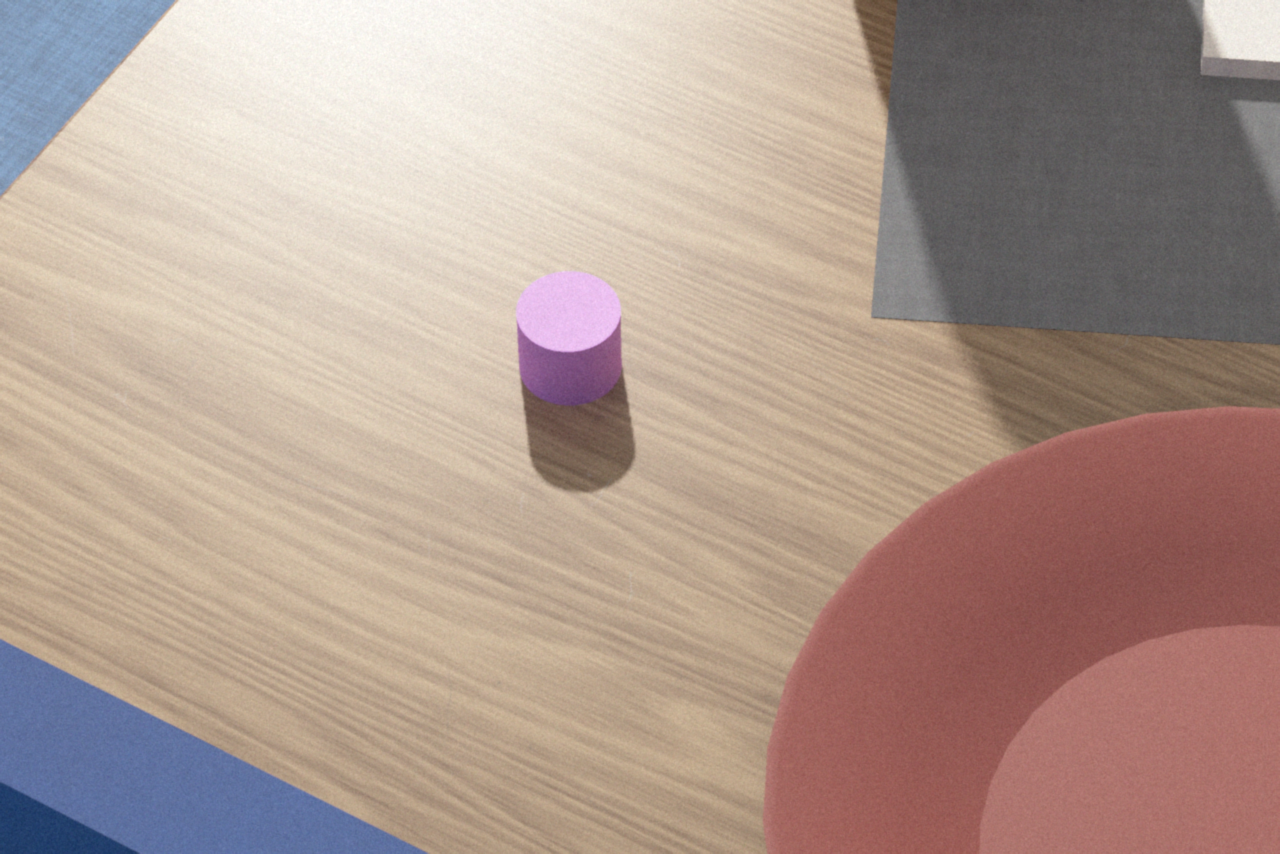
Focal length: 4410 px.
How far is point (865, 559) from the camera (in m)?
0.987
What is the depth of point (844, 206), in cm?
108.4
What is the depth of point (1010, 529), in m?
0.999
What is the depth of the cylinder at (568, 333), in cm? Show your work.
Physical size ≈ 3.1 cm
Endpoints: (567, 271), (570, 404)
Size in pixels = √((570 − 567)² + (404 − 271)²) = 133 px
Distance from the camera = focal length × physical size ÷ size in pixels = 4410 × 3.1 ÷ 133 = 102.8 cm
